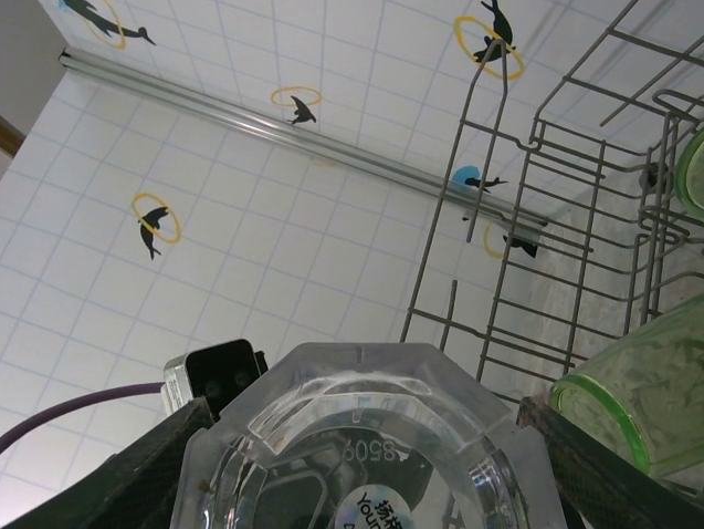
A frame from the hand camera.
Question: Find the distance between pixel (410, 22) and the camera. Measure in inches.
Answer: 20.2

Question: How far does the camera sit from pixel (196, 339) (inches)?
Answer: 28.9

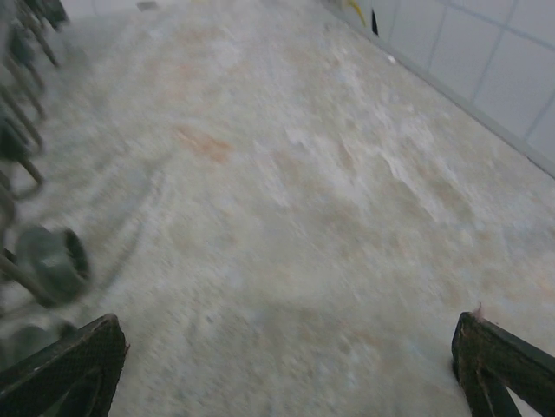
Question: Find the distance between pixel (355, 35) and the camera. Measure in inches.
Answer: 13.0

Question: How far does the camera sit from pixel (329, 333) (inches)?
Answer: 5.4

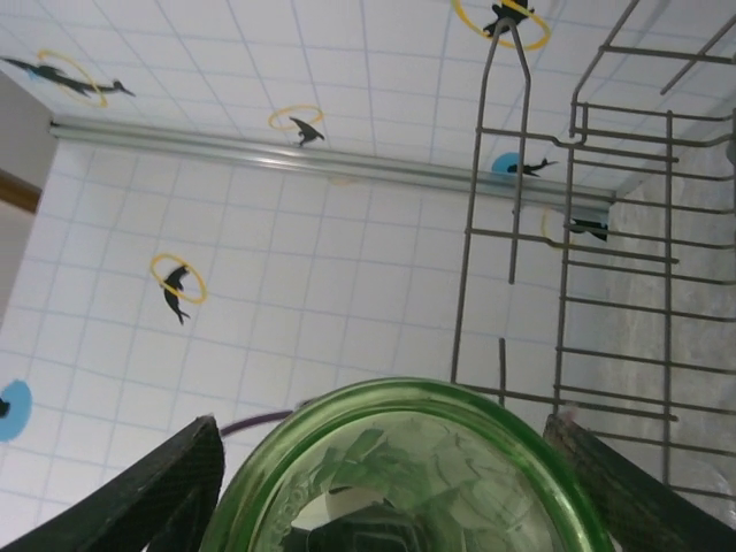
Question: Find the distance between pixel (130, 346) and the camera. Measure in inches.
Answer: 28.6

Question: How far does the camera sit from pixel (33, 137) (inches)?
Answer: 72.5

